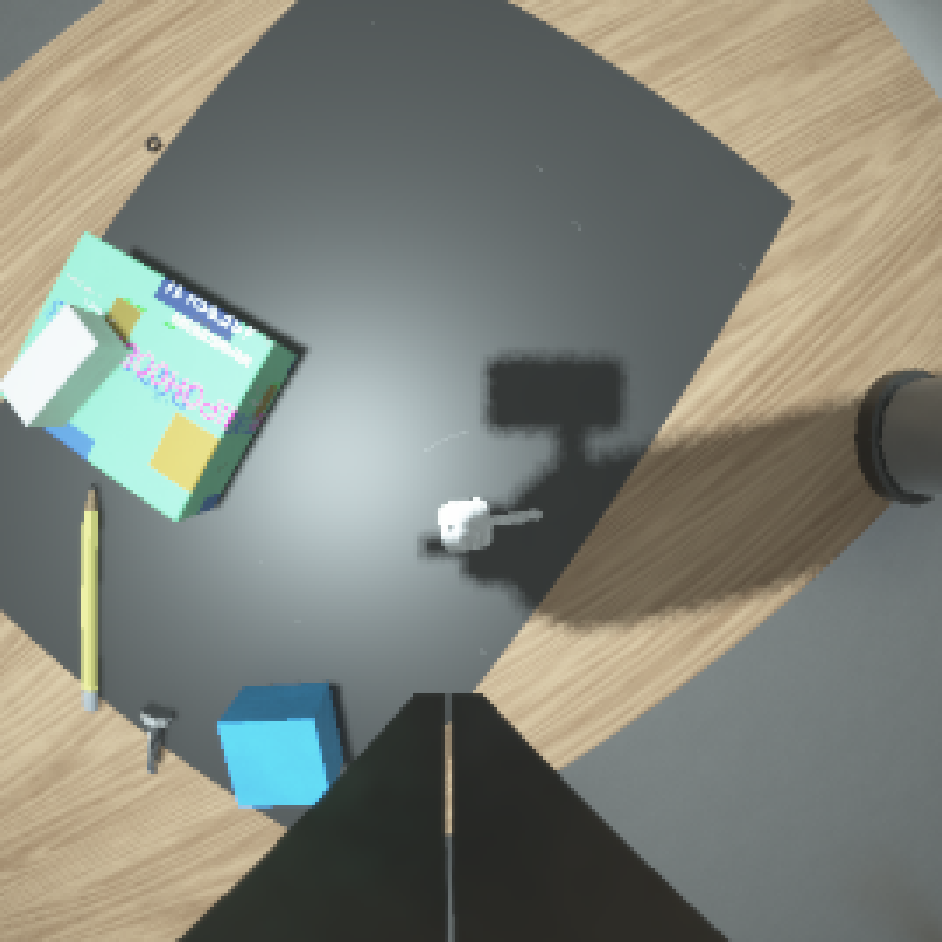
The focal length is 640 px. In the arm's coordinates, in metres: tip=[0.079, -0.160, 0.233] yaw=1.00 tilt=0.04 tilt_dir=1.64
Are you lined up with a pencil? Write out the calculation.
Pencil: at (89, 600)
Where the gripper would land: (434, 548)
Gap right in the image ≈ -0.208 m
Gap up in the image ≈ -0.034 m
Image right, in the arm's axes = (cos(yaw), sin(yaw)) = (cos(1.00), sin(1.00)) = (0.540, 0.841)
Image up, in the arm's axes = (-sin(yaw), cos(yaw)) = (-0.841, 0.540)
Move = gap right × image right + gap up × image up = -0.208 × (0.540, 0.841) + (-0.034) × (-0.841, 0.540) = (-0.084, -0.193) m
Goal = tip + move = (0.079, -0.160) + (-0.084, -0.193) = (-0.005, -0.353) m
Distance to move = √((-0.084)² + (-0.193)²) = 0.210 m
Lined up (within 0.02 m)? 0.210 ≥ 0.02, so no
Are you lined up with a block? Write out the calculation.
Block: at (281, 744)
Where the gripper would land: (434, 548)
Gap right in the image ≈ -0.081 m
Gap up in the image ≈ -0.095 m
Image right, in the arm's axes = (cos(yaw), sin(yaw)) = (cos(1.00), sin(1.00)) = (0.540, 0.841)
Image up, in the arm's axes = (-sin(yaw), cos(yaw)) = (-0.841, 0.540)
Move = gap right × image right + gap up × image up = -0.081 × (0.540, 0.841) + (-0.095) × (-0.841, 0.540) = (0.036, -0.119) m
Goal = tip + move = (0.079, -0.160) + (0.036, -0.119) = (0.115, -0.279) m
Distance to move = √(0.036² + (-0.119)²) = 0.124 m
Lined up (within 0.02 m)? 0.124 ≥ 0.02, so no
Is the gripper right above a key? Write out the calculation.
Key: at (474, 523)
Where the gripper would land: (434, 548)
Gap right in the image ≈ 0.022 m
Gap up in the image ≈ 0.014 m
Image right, in the arm's axes = (cos(yaw), sin(yaw)) = (cos(1.00), sin(1.00)) = (0.540, 0.841)
Image up, in the arm's axes = (-sin(yaw), cos(yaw)) = (-0.841, 0.540)
Move = gap right × image right + gap up × image up = 0.022 × (0.540, 0.841) + 0.014 × (-0.841, 0.540) = (0.000, 0.026) m
Goal = tip + move = (0.079, -0.160) + (0.000, 0.026) = (0.079, -0.134) m
Distance to move = √(0.000² + 0.026²) = 0.026 m
Lined up (within 0.02 m)? 0.026 ≥ 0.02, so no
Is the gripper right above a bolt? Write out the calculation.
Bolt: at (155, 737)
Where the gripper would land: (434, 548)
Gap right in the image ≈ -0.172 m
Gap up in the image ≈ -0.119 m
Image right, in the arm's axes = (cos(yaw), sin(yaw)) = (cos(1.00), sin(1.00)) = (0.540, 0.841)
Image up, in the arm's axes = (-sin(yaw), cos(yaw)) = (-0.841, 0.540)
Move = gap right × image right + gap up × image up = -0.172 × (0.540, 0.841) + (-0.119) × (-0.841, 0.540) = (0.007, -0.209) m
Goal = tip + move = (0.079, -0.160) + (0.007, -0.209) = (0.086, -0.369) m
Distance to move = √(0.007² + (-0.209)²) = 0.209 m
Lined up (within 0.02 m)? 0.209 ≥ 0.02, so no
